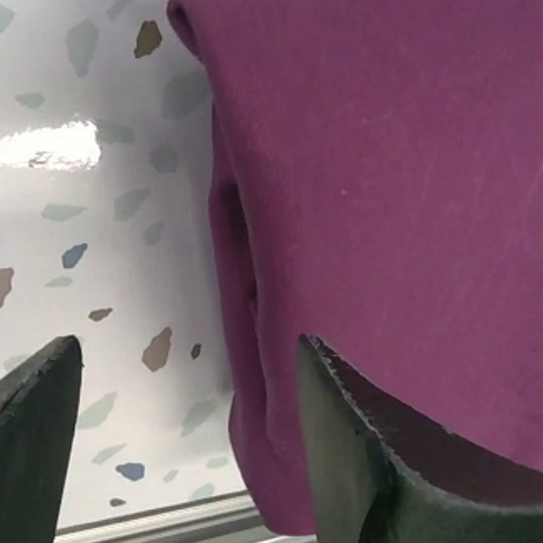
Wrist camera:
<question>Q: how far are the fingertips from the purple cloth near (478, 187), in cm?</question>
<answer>Approximately 10.5 centimeters</answer>
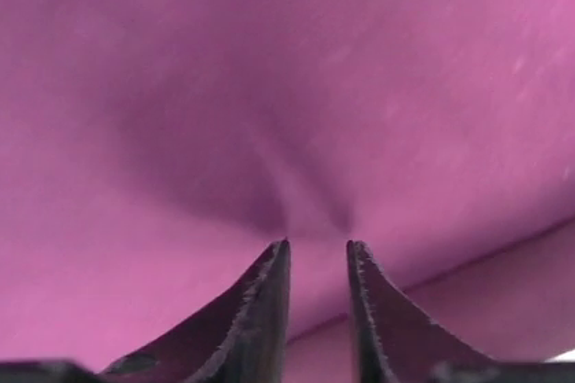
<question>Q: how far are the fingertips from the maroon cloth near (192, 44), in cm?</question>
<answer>Approximately 6.6 centimeters</answer>
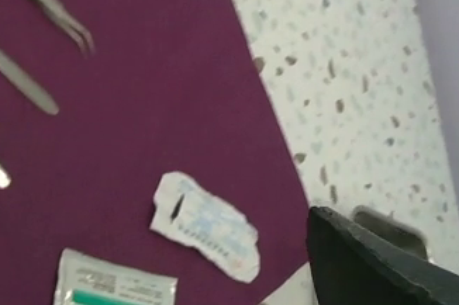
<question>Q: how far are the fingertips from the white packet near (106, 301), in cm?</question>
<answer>Approximately 21.8 centimeters</answer>
